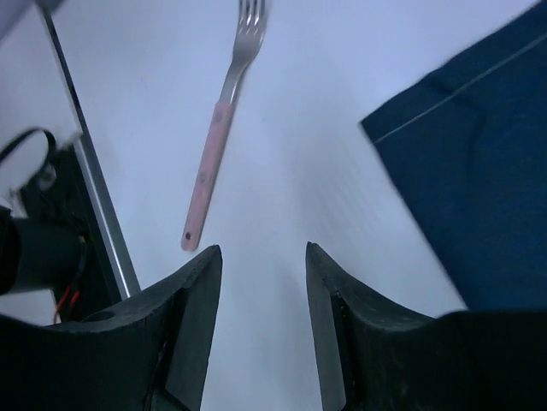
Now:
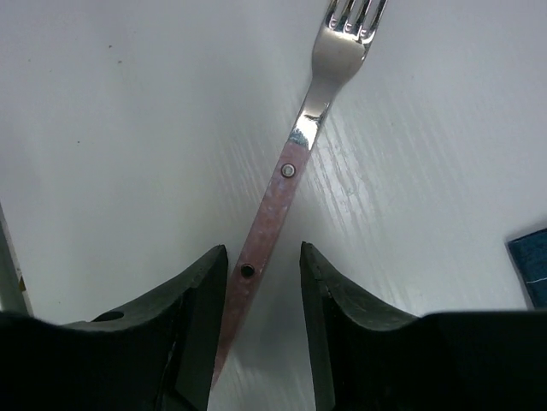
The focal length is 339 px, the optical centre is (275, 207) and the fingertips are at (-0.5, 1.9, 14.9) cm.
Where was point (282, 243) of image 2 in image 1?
[217, 189]
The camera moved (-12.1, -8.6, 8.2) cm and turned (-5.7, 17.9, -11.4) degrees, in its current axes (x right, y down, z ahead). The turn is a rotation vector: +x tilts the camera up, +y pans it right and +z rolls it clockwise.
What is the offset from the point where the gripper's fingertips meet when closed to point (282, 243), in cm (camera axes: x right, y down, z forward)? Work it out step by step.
Match in image 1: (217, 189)
Lens distortion: small
Corrected for the turn = (217, 189) rotated by (5.7, -17.9, 11.4) degrees = (106, 127)
Parallax in x = 106 - 282 = -176 px
Pixels from centre = 106 - 275 = -169 px
Depth = (focal length * move right - pixels from centre * move ahead) / parallax = (339 * (-12.1) - (-169) * 8.2) / (-176) = (-4101.9 - (-1385.8)) / (-176) = -2716.1 / (-176) = 15.4 cm
Right of the camera = (x - centre x) * depth / focal length = (282 - 275) * 15.4 / 339 = 0.3 cm
Down from the camera = (y - centre y) * depth / focal length = (243 - 207) * 15.4 / 339 = 1.6 cm
Offset = (right, down, depth) - fingertips = (0.3, 1.6, 15.4) - (-0.5, 1.9, 14.9) = (0.8, -0.3, 0.5) cm
Between the fingers? maybe
